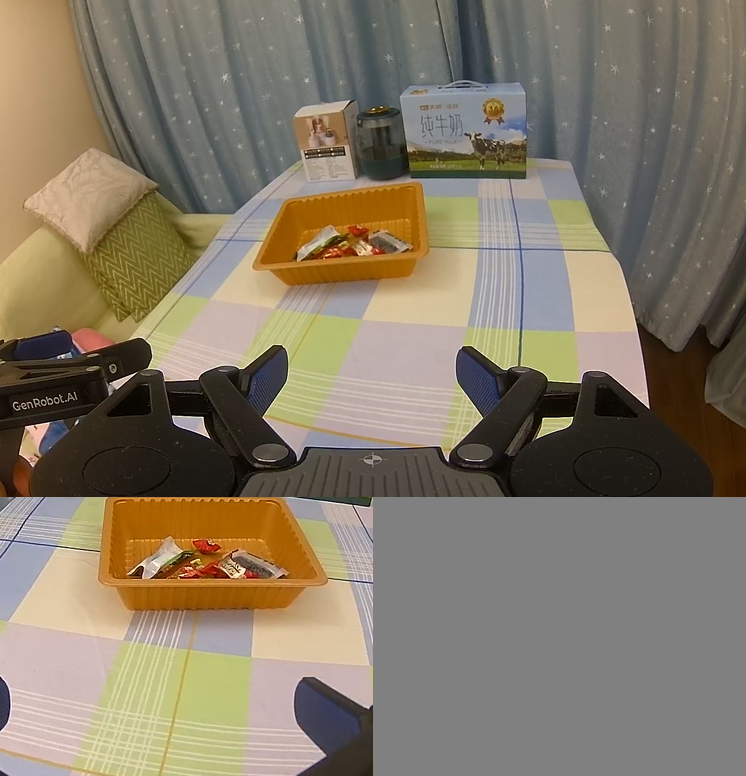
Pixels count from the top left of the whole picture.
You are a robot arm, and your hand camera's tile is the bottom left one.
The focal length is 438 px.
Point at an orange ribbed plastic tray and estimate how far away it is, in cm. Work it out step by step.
Location: (211, 594)
Edge pixels: (99, 552), (314, 552)
Span in the image = 314 − 99 = 215 px
Actual span ≈ 27.5 cm
Depth = focal length × actual span / span in the image = 438 × 27.5 / 215 = 56.0 cm
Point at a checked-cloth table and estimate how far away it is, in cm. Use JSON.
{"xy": [188, 673], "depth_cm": 46.1}
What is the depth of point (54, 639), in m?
0.498
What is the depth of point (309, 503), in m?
0.799
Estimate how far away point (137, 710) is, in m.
0.420
